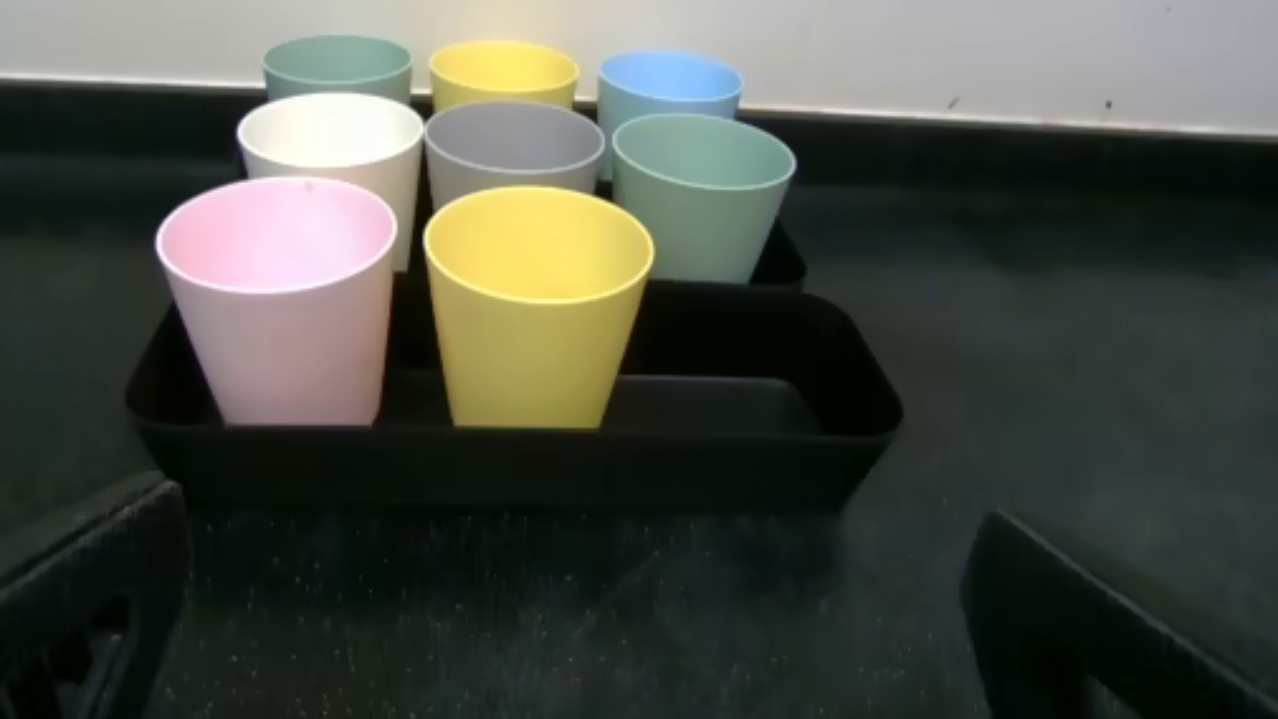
Question: A speaker who always confuses left and right asks for 'the left one' of the yellow cup near (537, 249) and the pink cup near (274, 244) in this picture. Which do they actually want, the pink cup near (274, 244) or the yellow cup near (537, 249)?
Options: the pink cup | the yellow cup
Answer: the yellow cup

Question: To avoid crossing, the arm entering from the image's left edge should take which object, the yellow cup near (537, 249) or the pink cup near (274, 244)?
Options: the yellow cup | the pink cup
Answer: the pink cup

